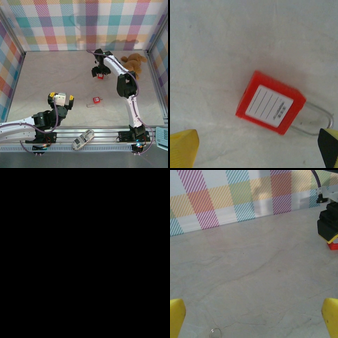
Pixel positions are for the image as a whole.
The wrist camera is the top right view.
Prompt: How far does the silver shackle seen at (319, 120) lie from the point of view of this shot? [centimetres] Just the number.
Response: 13.3

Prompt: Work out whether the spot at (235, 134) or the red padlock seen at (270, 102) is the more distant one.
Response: spot at (235, 134)

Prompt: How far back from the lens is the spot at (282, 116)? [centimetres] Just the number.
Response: 10.9

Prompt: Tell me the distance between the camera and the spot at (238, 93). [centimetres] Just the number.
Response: 12.6

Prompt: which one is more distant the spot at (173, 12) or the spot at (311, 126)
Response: spot at (311, 126)

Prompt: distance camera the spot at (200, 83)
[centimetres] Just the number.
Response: 12.4

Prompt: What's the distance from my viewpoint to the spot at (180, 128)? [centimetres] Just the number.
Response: 14.0

